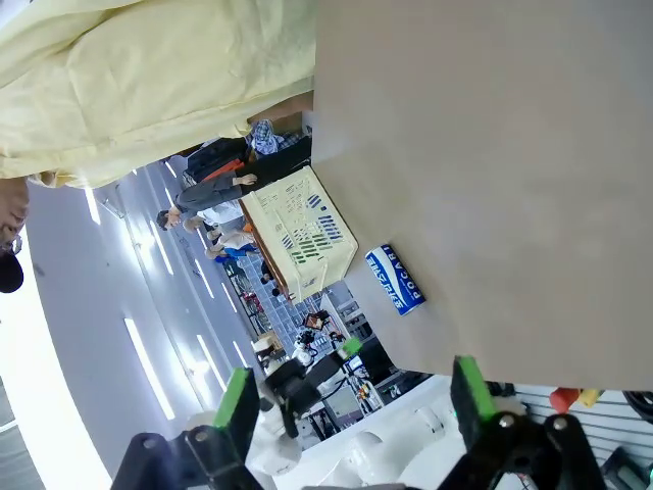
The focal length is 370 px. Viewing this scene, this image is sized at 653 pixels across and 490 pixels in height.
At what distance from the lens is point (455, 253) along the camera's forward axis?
48.2 centimetres

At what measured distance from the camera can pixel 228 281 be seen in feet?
21.549

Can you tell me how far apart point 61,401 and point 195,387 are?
9.026ft

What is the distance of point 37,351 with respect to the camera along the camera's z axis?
199.5 cm

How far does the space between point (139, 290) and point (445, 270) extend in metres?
4.523

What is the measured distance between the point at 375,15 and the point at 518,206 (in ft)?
0.873

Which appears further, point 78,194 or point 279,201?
point 78,194

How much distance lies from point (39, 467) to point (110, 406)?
2.752 feet

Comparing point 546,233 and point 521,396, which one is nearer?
point 546,233

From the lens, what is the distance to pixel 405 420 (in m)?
0.959

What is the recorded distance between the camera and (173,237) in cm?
630.2

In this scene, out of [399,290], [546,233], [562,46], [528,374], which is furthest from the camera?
[399,290]

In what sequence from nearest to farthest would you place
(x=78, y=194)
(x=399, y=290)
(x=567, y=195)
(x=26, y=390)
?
(x=567, y=195)
(x=399, y=290)
(x=26, y=390)
(x=78, y=194)

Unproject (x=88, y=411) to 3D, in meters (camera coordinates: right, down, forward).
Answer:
(-1.704, 1.158, 2.108)

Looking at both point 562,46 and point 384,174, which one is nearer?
point 562,46

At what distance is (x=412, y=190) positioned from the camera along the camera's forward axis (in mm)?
512

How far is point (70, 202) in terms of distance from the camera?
322.6cm

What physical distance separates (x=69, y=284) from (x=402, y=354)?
9.532ft

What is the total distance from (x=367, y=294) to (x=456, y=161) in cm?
73.6

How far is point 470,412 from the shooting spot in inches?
4.07

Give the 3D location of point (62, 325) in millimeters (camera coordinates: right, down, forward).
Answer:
(-2001, 560, 2292)

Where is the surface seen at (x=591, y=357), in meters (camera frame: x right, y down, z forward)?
(0.273, 0.107, 0.293)

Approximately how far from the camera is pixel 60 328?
225.3cm
